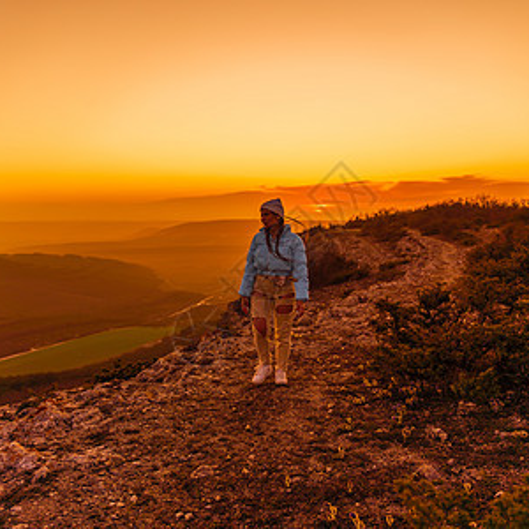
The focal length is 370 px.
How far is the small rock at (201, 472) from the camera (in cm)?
395.5
